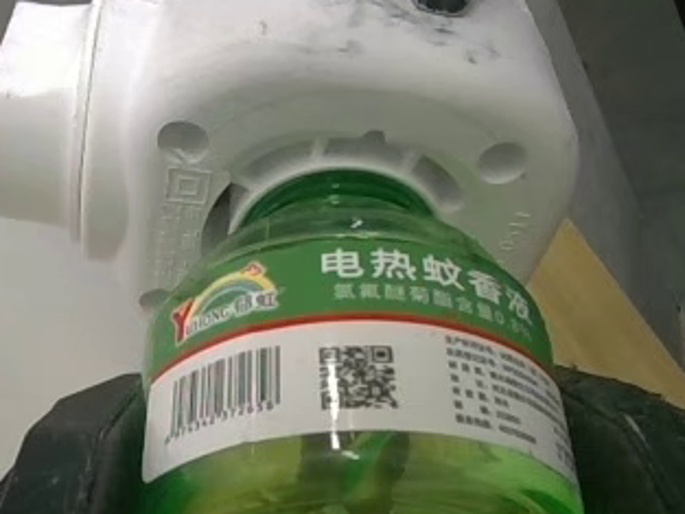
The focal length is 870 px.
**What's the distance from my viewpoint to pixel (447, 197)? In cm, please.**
10.3 cm

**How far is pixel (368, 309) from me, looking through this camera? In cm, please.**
7.6 cm

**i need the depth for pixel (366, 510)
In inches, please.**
2.6 in

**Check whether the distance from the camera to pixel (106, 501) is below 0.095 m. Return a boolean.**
true

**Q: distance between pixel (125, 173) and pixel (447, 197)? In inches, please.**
1.5 in

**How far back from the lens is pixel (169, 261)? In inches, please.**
4.1 in

